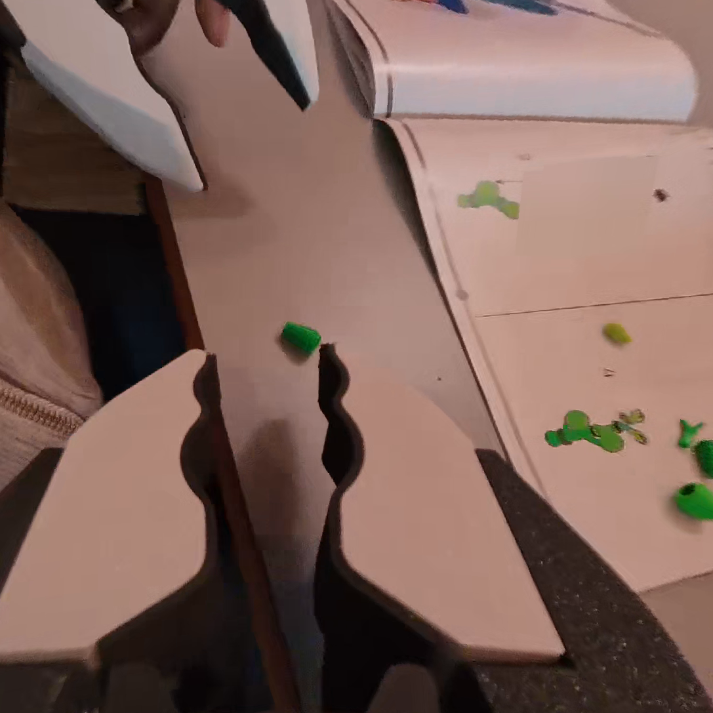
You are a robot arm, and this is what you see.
The distance from the camera to the surface at (x=382, y=142) is 0.226m.
Along the optical axis, the surface at (x=288, y=587) lies beyond the surface at (x=430, y=416) by 0.028m.
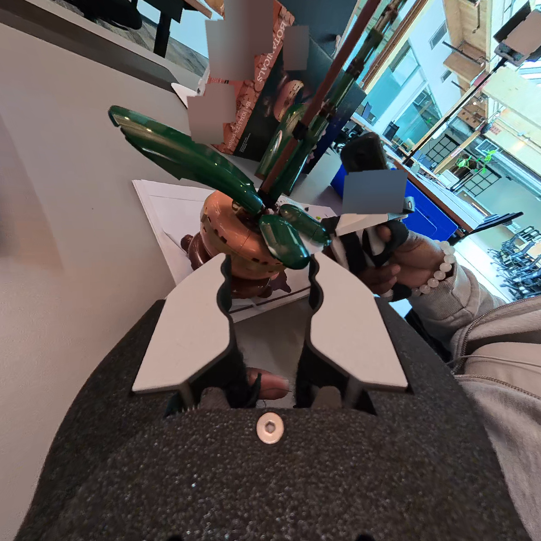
The distance from the camera to the surface at (x=277, y=145) is 0.155m.
Along the optical axis, the surface at (x=267, y=141) lies beyond the surface at (x=0, y=265) by 0.283m.
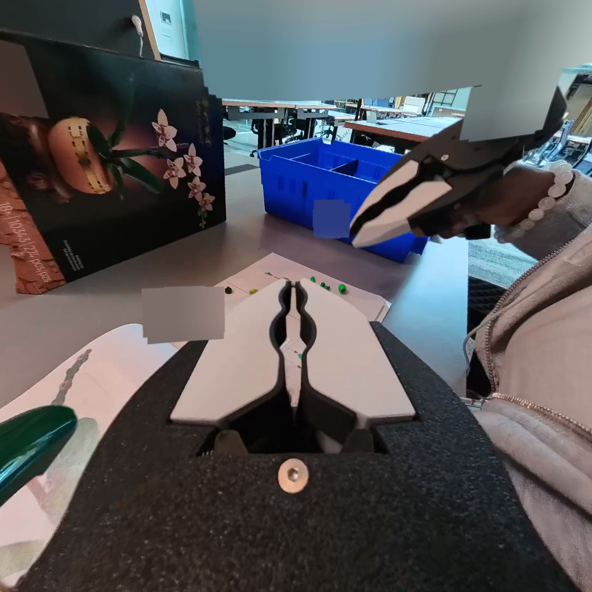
The distance from the camera to the surface at (x=530, y=154) is 4.044m.
Along the optical axis, the surface at (x=576, y=206) lies beyond the surface at (x=180, y=439) by 0.162m.
